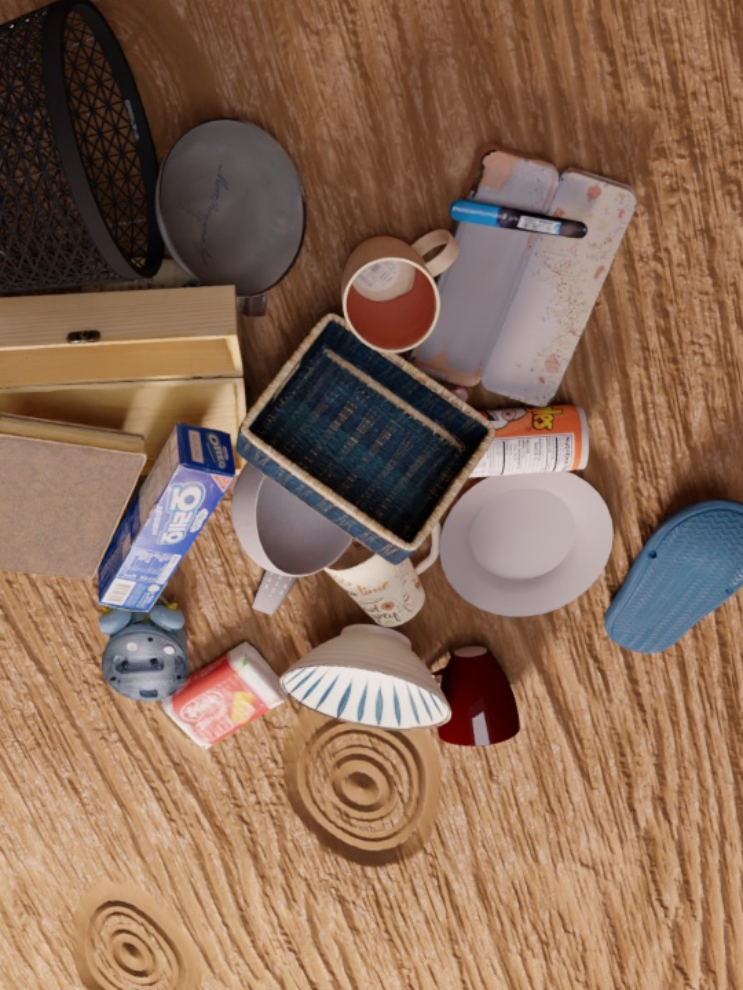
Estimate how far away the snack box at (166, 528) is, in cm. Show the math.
Endpoints: (218, 430), (114, 607)
Physical size ≈ 19.4 cm
Size in the image = sqrt((218 - 114)^2 + (607 - 430)^2) = 205 px
Focal length ≈ 1260 px
Distance = focal length * physical size / size in the image = 1260 * 19.4 / 205 = 119.2 cm
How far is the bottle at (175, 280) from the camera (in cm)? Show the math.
Endpoints: (86, 289), (265, 316)
Physical size ≈ 16.1 cm
Size in the image = sqrt((265 - 86)^2 + (316 - 289)^2) = 181 px
Distance = focal length * physical size / size in the image = 1260 * 16.1 / 181 = 112.1 cm
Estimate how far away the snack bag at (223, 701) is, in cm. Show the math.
Endpoints: (176, 725), (270, 665)
Physical size ≈ 11.9 cm
Size in the image = sqrt((270 - 176)^2 + (725 - 665)^2) = 112 px
Distance = focal length * physical size / size in the image = 1260 * 11.9 / 112 = 133.9 cm
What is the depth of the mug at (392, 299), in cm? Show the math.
Endpoints: (395, 237), (395, 354)
Physical size ≈ 10.2 cm
Size in the image = 354 - 237 = 117 px
Distance = focal length * physical size / size in the image = 1260 * 10.2 / 117 = 109.8 cm
